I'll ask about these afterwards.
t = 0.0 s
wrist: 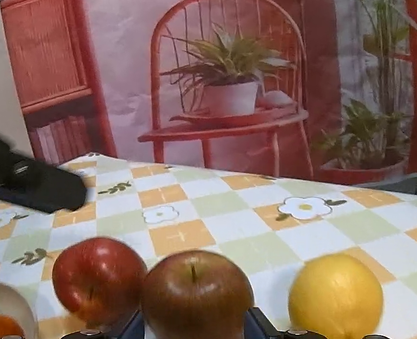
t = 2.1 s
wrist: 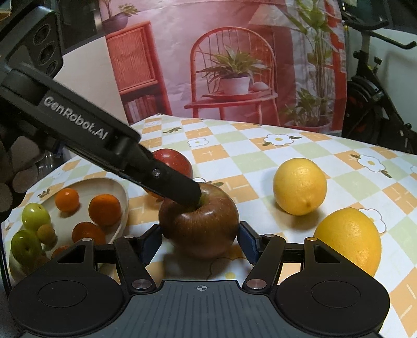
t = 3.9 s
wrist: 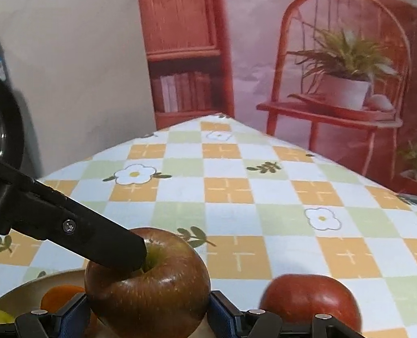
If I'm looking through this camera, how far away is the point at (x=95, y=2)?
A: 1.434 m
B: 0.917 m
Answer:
B
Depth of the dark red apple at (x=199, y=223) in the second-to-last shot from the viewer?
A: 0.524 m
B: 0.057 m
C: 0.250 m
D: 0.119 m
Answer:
D
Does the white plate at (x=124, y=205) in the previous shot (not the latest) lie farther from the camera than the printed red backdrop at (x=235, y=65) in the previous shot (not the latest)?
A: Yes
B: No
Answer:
B
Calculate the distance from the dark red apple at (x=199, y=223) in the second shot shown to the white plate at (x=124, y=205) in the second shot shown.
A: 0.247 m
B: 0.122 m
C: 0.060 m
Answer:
B
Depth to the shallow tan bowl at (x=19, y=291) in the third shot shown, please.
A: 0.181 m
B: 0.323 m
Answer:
A
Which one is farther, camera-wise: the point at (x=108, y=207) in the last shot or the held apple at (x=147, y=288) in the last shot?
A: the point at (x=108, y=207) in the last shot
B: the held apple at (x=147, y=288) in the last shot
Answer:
A
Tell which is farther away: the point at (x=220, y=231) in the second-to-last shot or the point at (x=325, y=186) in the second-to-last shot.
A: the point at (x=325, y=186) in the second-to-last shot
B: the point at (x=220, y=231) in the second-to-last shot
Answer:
A
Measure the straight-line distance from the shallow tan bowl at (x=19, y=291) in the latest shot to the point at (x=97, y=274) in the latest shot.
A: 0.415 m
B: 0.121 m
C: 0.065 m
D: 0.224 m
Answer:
B
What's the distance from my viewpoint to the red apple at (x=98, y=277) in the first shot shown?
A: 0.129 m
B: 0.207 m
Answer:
B
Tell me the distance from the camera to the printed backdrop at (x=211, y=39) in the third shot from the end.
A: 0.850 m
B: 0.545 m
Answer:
A
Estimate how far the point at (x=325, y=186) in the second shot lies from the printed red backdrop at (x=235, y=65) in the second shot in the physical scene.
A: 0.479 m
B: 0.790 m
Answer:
B
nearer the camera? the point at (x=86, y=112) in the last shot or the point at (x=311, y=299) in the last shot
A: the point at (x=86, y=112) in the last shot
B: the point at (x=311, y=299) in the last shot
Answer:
B
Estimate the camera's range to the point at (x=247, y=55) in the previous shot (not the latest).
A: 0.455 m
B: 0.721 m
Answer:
B
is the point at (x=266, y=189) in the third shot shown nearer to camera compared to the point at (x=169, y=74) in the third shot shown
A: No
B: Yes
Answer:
B
